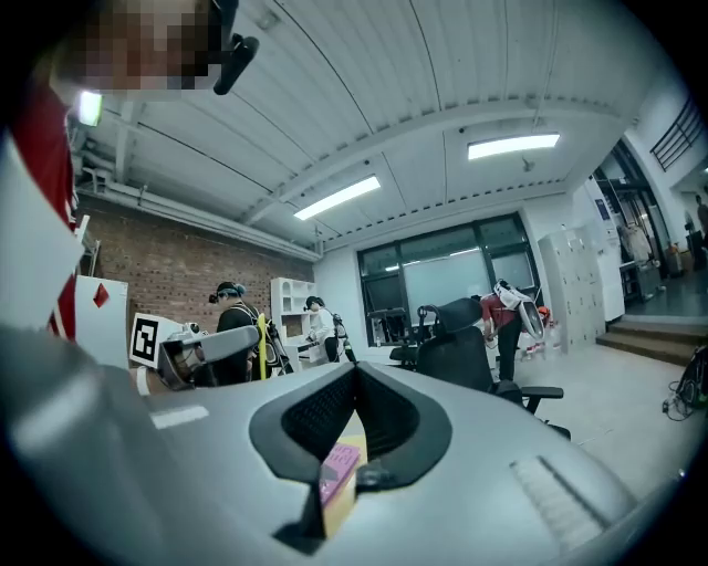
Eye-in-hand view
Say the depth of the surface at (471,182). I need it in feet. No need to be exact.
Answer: 7
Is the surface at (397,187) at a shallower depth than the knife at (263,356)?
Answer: no
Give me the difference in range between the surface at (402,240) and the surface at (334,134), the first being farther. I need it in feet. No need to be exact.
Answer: 7
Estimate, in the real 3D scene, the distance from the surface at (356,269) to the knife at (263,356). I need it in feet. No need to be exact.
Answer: 11
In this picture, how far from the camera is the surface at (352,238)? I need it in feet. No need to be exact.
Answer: 12
